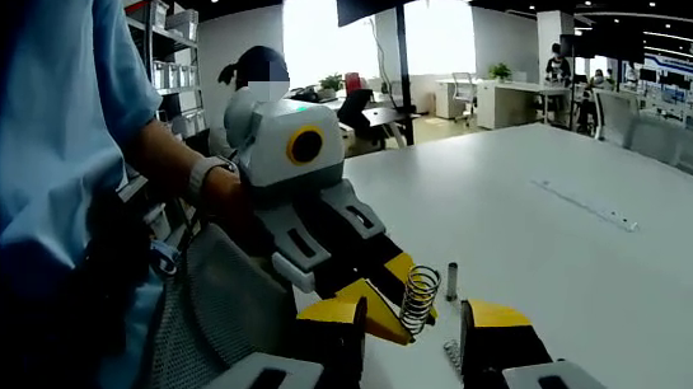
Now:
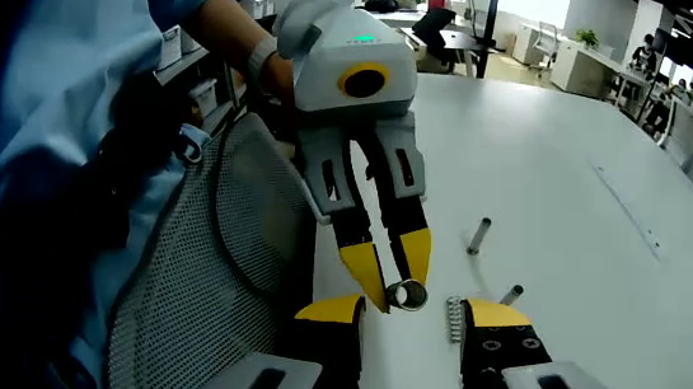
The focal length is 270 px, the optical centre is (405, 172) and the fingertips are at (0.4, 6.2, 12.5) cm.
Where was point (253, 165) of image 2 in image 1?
[223, 274]
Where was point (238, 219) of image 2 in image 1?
[222, 328]
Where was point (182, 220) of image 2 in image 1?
[171, 330]
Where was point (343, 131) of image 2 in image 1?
[296, 207]
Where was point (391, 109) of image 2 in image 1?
[331, 176]
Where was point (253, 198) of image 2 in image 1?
[231, 308]
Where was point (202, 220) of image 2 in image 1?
[190, 329]
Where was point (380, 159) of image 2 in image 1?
[337, 217]
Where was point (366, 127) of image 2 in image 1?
[314, 198]
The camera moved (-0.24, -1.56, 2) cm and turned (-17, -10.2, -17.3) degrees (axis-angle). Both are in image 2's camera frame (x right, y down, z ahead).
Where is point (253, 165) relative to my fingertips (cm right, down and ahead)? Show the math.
Same point in image 1: (223, 274)
Lens distortion: too large to triangulate
Depth by eye ≈ 27.1 cm
Right of the camera ≈ -17.2 cm
Down from the camera ≈ -0.7 cm
From the fingertips = (right, down, depth) - fingertips = (-17.2, -0.7, 27.1) - (0.4, 6.2, 12.5) = (-17.6, -6.9, 14.6) cm
Would the fingertips close on that exact spot? no
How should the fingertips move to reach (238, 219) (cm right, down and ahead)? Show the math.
Same point in image 1: (222, 328)
Lens distortion: too large to triangulate
Depth by eye ≈ 23.4 cm
Right of the camera ≈ -17.0 cm
Down from the camera ≈ 4.8 cm
From the fingertips = (right, down, depth) - fingertips = (-17.0, 4.8, 23.4) - (0.4, 6.2, 12.5) = (-17.4, -1.4, 10.9) cm
Would the fingertips close on that exact spot? no
